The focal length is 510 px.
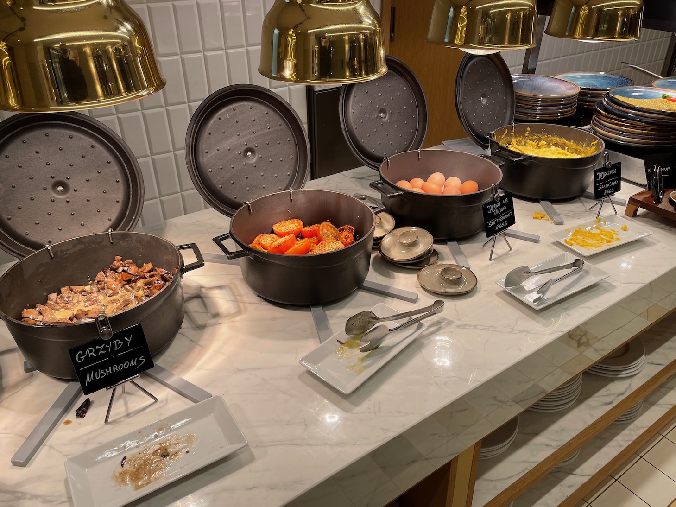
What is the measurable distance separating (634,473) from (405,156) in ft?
4.53

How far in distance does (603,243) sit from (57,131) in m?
1.53

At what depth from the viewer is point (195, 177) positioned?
1456mm

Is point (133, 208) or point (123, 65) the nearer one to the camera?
point (123, 65)

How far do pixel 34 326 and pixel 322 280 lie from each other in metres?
0.57

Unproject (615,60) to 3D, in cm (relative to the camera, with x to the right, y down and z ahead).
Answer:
(225, -156, 414)

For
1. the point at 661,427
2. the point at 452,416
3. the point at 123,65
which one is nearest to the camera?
the point at 123,65

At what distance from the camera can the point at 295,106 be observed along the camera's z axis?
249cm

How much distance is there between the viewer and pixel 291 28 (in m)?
0.80

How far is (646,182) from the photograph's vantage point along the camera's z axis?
1853mm

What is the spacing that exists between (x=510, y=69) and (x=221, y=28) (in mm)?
2027

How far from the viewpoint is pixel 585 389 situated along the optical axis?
169cm

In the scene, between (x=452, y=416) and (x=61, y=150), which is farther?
(x=61, y=150)

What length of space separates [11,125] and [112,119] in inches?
32.5

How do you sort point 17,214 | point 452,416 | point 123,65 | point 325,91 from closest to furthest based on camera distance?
point 123,65
point 452,416
point 17,214
point 325,91

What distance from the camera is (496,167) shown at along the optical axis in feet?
5.11

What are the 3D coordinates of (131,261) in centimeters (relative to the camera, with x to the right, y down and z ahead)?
(-50, 2, 124)

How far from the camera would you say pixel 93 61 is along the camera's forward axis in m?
0.57

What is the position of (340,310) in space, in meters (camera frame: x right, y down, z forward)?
(0.01, 0.14, 1.24)

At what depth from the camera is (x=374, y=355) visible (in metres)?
1.08

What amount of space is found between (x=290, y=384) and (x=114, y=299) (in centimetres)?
43

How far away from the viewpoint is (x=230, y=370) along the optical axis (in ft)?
3.51

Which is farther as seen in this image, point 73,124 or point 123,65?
point 73,124
